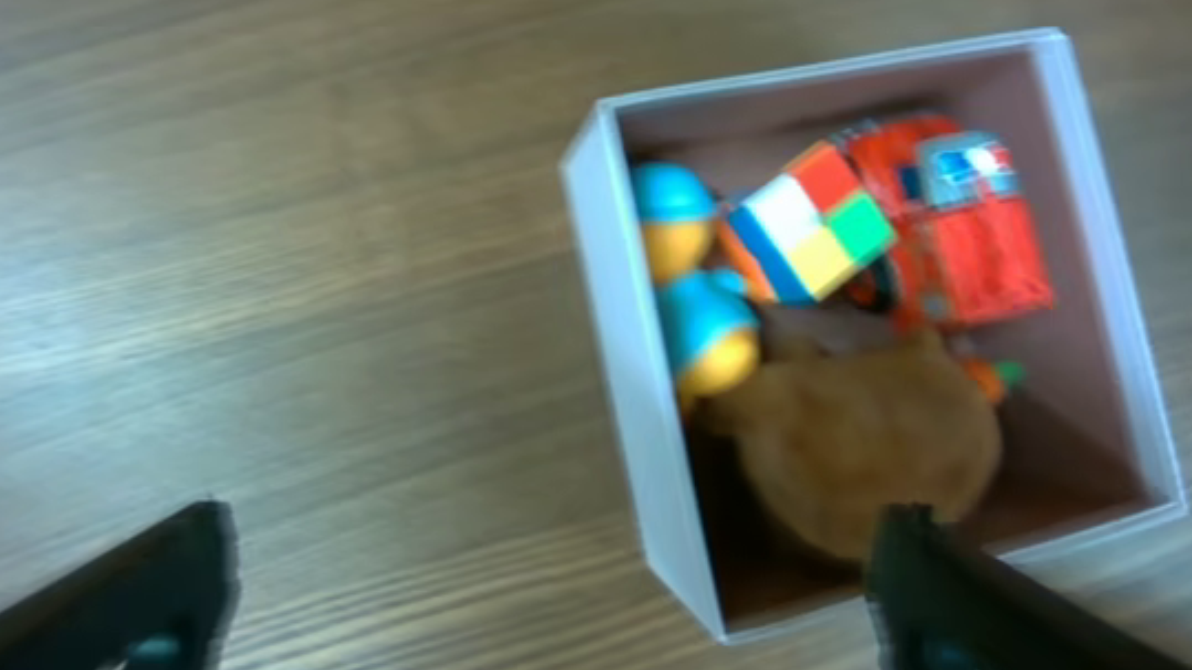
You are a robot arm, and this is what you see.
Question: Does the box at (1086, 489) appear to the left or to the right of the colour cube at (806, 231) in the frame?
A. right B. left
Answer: A

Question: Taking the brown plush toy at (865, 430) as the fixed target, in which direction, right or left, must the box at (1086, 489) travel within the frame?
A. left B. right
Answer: A

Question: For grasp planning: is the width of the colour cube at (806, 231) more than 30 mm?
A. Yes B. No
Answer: A

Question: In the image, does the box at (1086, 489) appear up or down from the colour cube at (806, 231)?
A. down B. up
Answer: A

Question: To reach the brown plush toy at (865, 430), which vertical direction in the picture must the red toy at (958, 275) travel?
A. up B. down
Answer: B

